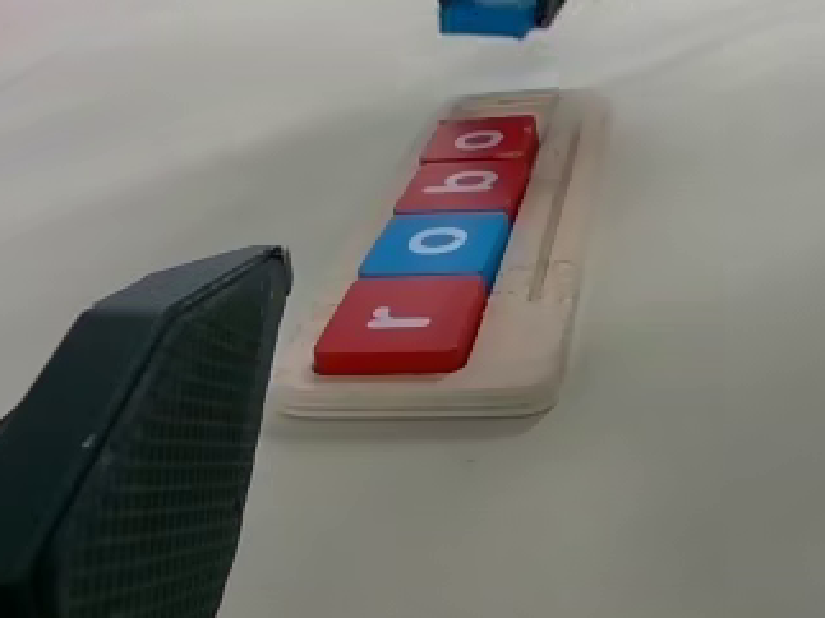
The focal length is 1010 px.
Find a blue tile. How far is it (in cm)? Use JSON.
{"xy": [486, 14], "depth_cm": 37.7}
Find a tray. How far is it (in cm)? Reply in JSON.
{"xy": [547, 279], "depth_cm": 24.6}
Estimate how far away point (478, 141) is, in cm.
31.9
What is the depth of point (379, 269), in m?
0.25
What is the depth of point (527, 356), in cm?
21.7
